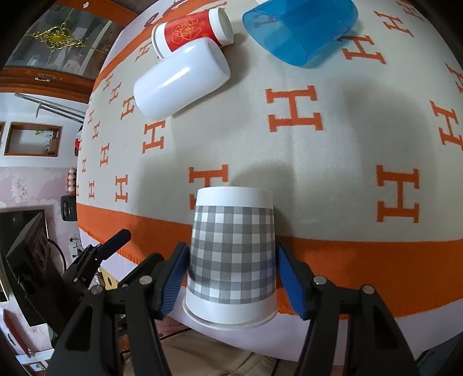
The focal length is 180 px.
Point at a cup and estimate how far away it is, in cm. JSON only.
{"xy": [231, 248], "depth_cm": 9.6}
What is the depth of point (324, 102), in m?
0.12
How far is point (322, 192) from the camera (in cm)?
12.2
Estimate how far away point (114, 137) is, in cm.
26.0
